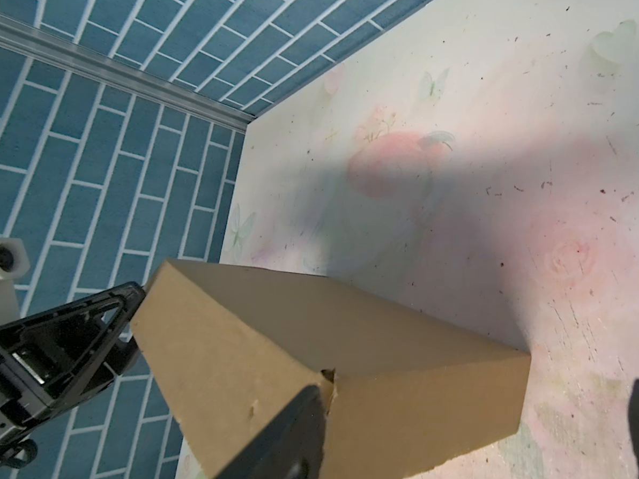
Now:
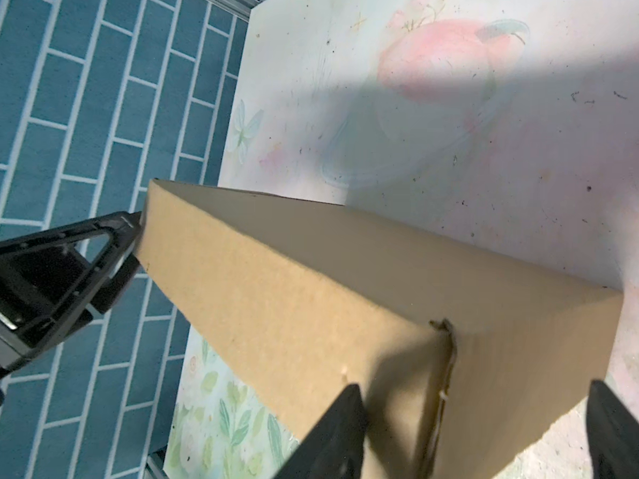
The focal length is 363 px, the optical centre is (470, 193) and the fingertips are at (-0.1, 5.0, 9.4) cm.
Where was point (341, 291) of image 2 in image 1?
[275, 348]
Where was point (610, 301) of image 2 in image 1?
[513, 360]
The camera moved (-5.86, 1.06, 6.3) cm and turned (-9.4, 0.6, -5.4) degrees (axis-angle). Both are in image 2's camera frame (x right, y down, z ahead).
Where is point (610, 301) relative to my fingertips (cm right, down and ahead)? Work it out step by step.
In image 1: (513, 360)
Lens distortion: small
Corrected for the turn = (513, 360) rotated by (9.4, -0.6, 5.4) degrees = (494, 295)
Disparity in x = 494 - 610 = -116 px
Pixels from centre = 494 - 470 = 24 px
Depth = (focal length · move right - pixels from centre · move ahead) / disparity = (363 · (-5.86) - 24 · 6.3) / (-116) = (-2127.18 - 151.2) / (-116) = -2278.38 / (-116) = 19.6 cm
Right of the camera ≈ 7.6 cm
Down from the camera ≈ 5.4 cm
Offset = (right, down, depth) - fingertips = (7.6, 5.4, 19.6) - (-0.1, 5.0, 9.4) = (7.7, 0.4, 10.2) cm
Would the fingertips close on that exact spot? no
